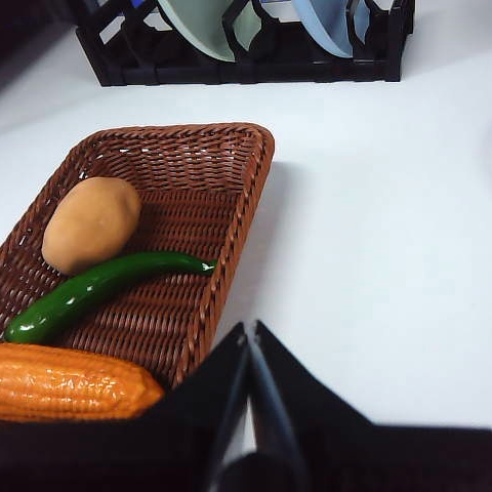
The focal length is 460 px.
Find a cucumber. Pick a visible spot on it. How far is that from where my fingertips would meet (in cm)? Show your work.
Where the fingertips would meet: at (249, 333), depth ≈ 13.4 cm
Cucumber: at (93, 292), depth ≈ 34.2 cm
Forward = object depth − fingertip depth = 34.2 − 13.4 = 20.8 cm
Right of the fingertips ≈ -11.5 cm
Down from the fingertips ≈ 1.0 cm
Distance = √(forward² + right² + down²) = √(20.8² + (-11.5)² + 1.0²) = 23.8 cm
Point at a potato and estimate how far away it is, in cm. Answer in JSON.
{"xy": [90, 221], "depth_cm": 34.4}
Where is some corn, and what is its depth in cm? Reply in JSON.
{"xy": [52, 382], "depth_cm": 27.6}
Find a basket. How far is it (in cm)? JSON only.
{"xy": [240, 210], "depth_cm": 33.0}
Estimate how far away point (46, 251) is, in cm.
34.8
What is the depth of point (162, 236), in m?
0.406
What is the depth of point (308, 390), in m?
0.090
